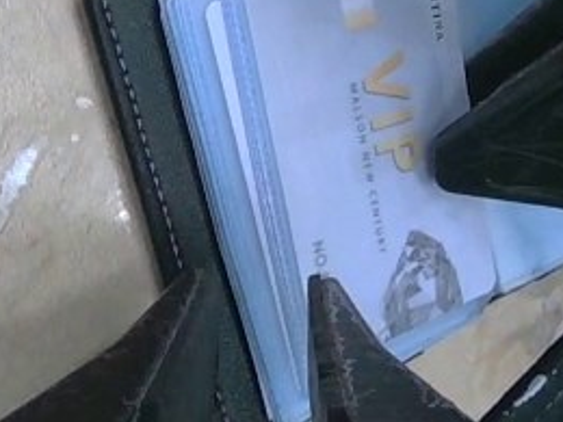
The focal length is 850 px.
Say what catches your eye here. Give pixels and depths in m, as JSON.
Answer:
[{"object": "VIP card", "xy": [369, 126], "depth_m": 0.185}]

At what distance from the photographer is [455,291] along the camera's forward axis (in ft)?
0.666

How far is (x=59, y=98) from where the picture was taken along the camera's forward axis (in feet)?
0.518

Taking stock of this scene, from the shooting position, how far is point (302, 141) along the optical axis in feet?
0.579

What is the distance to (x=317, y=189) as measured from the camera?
0.180m

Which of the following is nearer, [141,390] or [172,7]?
[141,390]

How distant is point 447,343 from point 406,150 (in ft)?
0.189

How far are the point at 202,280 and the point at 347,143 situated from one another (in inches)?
2.23

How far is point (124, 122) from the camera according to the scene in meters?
0.161

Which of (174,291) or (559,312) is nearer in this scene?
(174,291)

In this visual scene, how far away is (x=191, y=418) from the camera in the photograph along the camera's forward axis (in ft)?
0.308

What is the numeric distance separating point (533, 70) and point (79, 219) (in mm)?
94

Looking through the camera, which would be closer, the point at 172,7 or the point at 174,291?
the point at 174,291

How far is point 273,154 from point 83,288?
0.046 meters

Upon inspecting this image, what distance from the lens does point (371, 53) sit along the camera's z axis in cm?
18.4

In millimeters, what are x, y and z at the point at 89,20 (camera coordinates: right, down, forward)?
(-36, -36, 158)

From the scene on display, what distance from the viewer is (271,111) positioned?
0.172 meters

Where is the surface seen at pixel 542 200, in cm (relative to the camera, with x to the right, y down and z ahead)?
(5.6, -0.2, 17.9)
